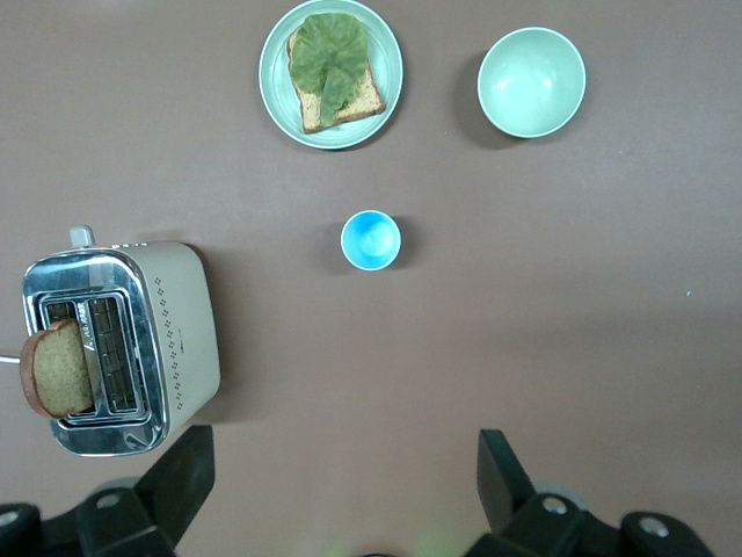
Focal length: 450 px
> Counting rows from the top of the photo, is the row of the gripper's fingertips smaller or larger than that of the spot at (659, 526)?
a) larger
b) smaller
b)
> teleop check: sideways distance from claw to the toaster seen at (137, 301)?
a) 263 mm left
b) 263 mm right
a)
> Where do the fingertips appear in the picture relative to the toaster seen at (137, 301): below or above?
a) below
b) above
a)
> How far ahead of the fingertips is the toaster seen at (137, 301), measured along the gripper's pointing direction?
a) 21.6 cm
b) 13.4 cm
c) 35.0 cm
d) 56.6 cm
c)
